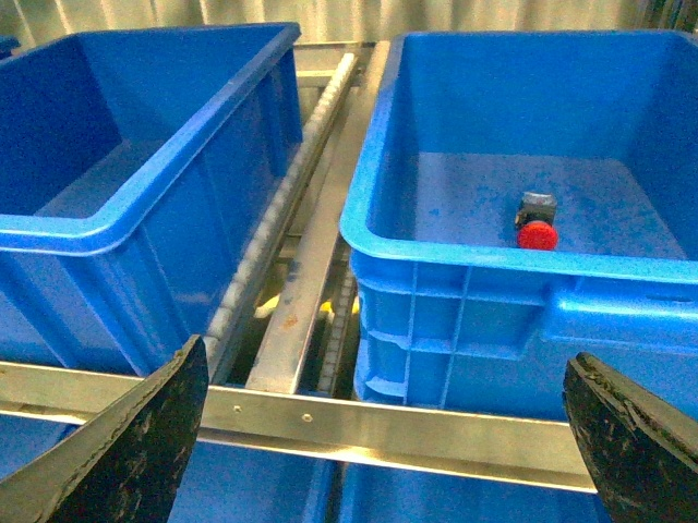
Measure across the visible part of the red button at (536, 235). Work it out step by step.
Actual size ≈ 3.9 cm
Edge pixels: (517, 235), (557, 235)
Size in the image = 557 − 517 = 40 px
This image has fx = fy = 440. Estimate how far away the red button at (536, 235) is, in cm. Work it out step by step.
Distance from the camera = focal length × actual size / size in the image = 440 × 3.9 / 40 = 42.9 cm
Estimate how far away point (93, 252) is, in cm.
24.7
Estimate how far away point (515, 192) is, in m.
0.55
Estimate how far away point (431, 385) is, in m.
0.29
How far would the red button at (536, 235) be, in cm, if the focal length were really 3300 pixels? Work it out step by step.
Distance from the camera = focal length × actual size / size in the image = 3300 × 3.9 / 40 = 321.8 cm
